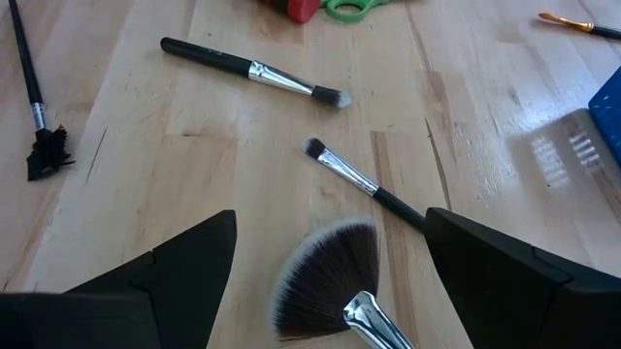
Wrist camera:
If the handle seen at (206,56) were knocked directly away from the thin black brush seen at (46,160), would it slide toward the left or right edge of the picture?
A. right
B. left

A

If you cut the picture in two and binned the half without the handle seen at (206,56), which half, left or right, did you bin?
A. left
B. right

B

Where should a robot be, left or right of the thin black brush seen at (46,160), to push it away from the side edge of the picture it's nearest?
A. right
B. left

B

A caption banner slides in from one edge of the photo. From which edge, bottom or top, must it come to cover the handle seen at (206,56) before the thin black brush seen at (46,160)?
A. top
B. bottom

A

